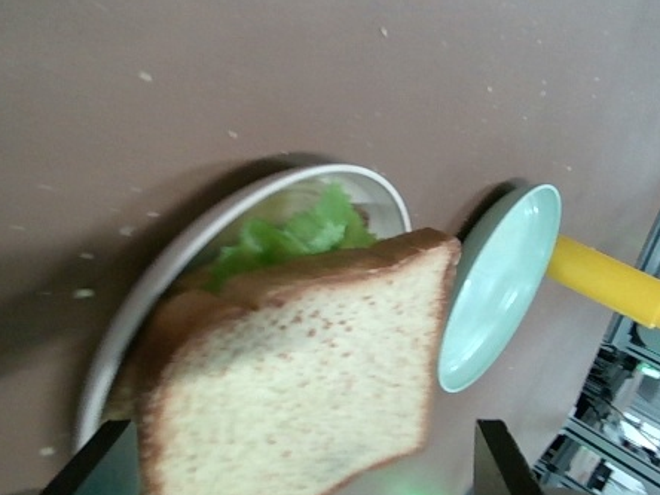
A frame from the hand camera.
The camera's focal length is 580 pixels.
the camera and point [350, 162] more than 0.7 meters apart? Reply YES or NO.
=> NO
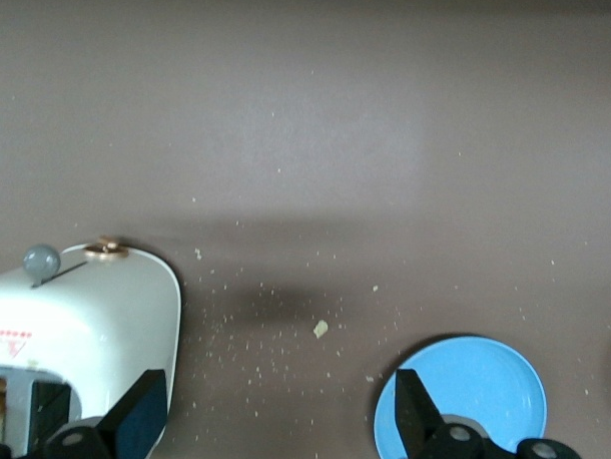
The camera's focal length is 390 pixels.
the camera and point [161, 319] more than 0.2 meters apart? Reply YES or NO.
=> YES
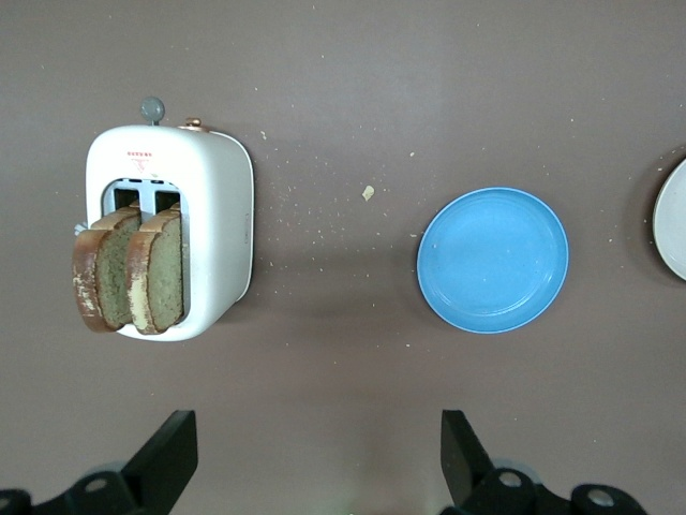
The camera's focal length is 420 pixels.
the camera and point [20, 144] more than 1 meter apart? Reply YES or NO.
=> NO
